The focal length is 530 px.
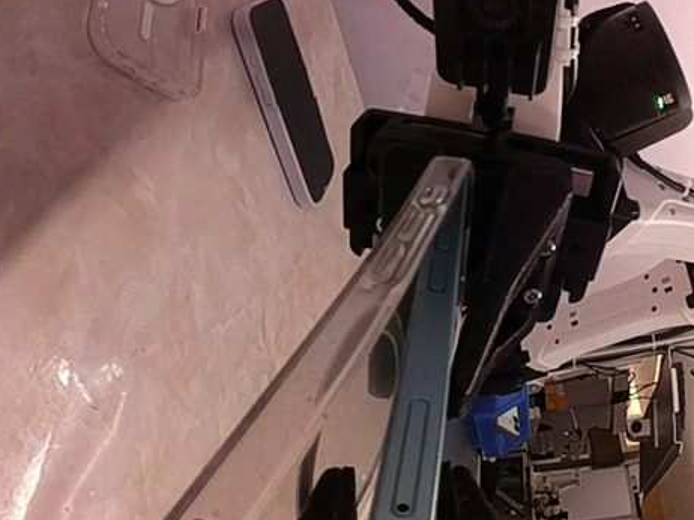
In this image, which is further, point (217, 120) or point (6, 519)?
point (217, 120)

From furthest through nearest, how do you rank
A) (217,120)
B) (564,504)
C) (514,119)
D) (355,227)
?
(564,504) → (217,120) → (355,227) → (514,119)

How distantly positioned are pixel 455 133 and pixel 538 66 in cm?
4.8

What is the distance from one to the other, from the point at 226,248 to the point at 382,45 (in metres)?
0.41

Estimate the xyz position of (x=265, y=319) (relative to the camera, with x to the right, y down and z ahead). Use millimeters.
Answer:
(-48, 35, 311)

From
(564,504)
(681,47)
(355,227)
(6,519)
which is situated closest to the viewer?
(6,519)

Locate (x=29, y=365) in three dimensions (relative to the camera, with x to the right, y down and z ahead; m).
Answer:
(-0.105, 0.036, 0.152)

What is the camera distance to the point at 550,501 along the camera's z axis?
10.854 ft

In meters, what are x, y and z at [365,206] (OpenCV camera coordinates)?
(0.007, -0.020, 0.202)

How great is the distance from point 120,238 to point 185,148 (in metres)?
0.07

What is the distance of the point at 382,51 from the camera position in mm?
601

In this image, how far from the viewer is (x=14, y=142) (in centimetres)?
15.4

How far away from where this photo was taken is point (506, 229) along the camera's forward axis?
0.491ft

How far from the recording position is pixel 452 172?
0.14 meters

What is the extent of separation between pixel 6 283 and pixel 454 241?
13.8 cm

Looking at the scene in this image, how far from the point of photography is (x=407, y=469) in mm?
84

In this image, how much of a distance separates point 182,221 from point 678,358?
2.810 feet

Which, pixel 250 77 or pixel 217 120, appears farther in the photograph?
pixel 250 77

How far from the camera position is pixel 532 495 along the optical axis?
10.535 feet

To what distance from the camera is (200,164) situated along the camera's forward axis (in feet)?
0.87

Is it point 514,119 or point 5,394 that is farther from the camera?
point 514,119

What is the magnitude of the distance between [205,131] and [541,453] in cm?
412.7

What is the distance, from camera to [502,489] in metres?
3.41
